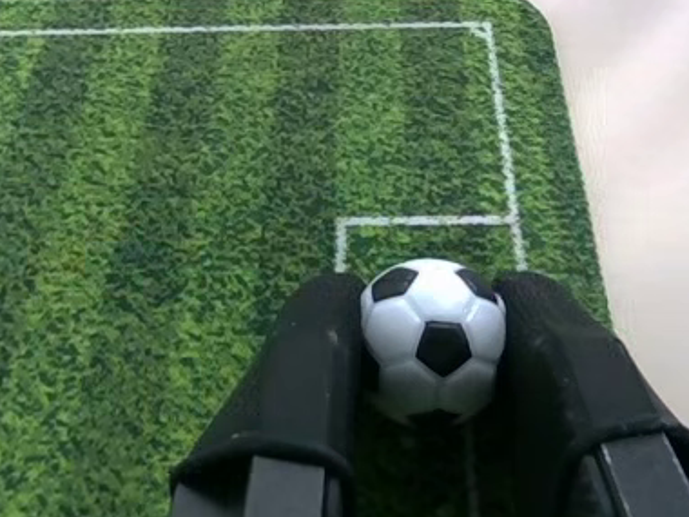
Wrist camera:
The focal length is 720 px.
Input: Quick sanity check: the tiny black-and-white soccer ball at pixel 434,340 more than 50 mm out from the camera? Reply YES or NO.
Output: YES
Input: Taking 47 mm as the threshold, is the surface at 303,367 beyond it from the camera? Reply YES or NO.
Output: YES
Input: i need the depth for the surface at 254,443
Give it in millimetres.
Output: 62
